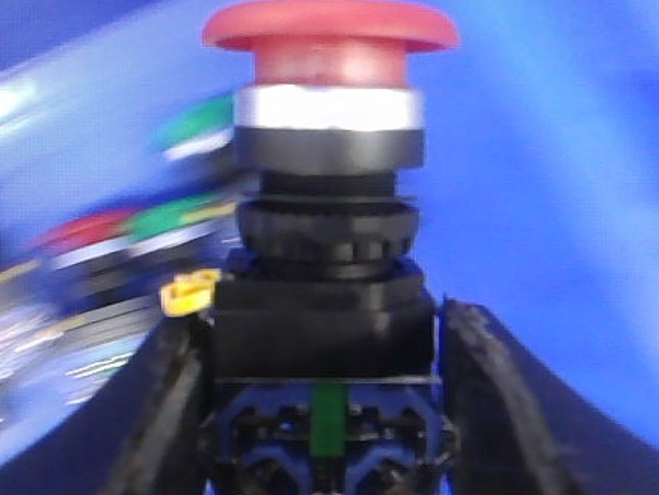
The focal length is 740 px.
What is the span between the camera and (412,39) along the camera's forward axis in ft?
0.343

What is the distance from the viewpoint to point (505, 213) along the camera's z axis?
0.261 m

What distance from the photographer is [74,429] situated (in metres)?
0.080

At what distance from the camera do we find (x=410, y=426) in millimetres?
108

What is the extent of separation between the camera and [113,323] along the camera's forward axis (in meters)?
0.306

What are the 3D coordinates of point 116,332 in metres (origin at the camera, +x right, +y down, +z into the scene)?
(-0.086, 0.034, 0.305)

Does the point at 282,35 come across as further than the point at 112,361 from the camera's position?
No

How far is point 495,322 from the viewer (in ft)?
0.349

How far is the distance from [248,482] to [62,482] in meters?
0.041

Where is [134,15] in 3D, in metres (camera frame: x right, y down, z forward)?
(-0.095, -0.112, 0.354)

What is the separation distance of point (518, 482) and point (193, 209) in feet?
0.840

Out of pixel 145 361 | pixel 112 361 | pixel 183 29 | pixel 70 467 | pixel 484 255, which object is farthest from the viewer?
pixel 183 29

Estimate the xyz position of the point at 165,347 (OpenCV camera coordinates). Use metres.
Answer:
(-0.021, 0.013, 0.098)

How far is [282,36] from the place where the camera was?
104 mm

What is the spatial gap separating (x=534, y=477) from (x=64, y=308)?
10.54 inches

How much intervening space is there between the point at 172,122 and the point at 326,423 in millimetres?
242

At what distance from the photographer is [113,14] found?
0.353m

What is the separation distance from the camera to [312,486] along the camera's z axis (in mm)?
108

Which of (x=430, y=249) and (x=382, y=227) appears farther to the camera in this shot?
(x=430, y=249)

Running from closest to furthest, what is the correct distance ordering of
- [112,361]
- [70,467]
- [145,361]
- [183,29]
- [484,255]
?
[70,467]
[145,361]
[484,255]
[112,361]
[183,29]

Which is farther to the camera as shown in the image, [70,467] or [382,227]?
[382,227]

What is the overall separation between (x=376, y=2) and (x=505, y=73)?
0.534 ft

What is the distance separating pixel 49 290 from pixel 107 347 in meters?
0.035
